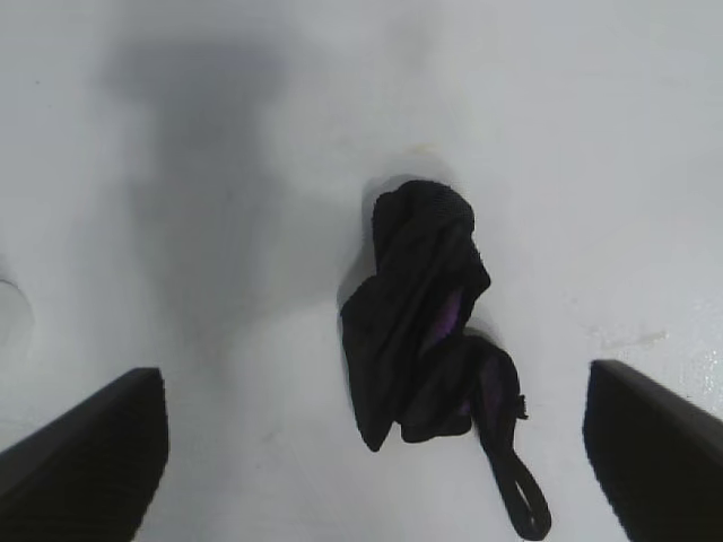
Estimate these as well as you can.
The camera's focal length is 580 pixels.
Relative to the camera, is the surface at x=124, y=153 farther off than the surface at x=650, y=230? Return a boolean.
True
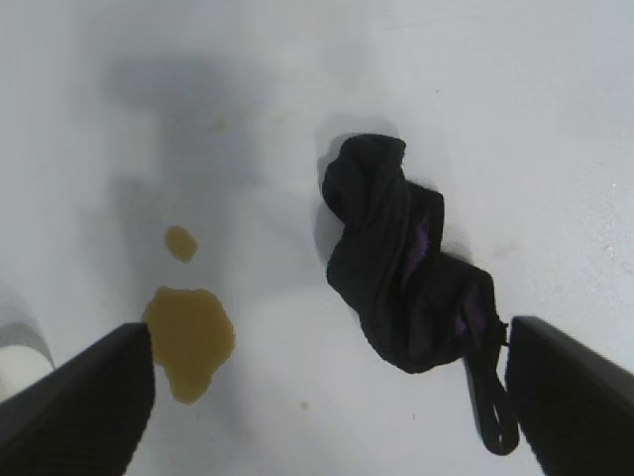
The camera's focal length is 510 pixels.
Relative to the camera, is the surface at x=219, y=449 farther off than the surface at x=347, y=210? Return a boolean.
True
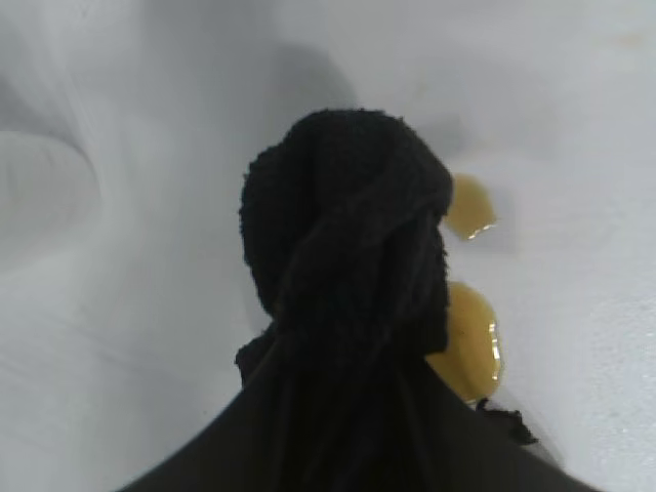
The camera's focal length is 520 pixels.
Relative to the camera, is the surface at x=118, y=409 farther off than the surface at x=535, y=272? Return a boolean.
True
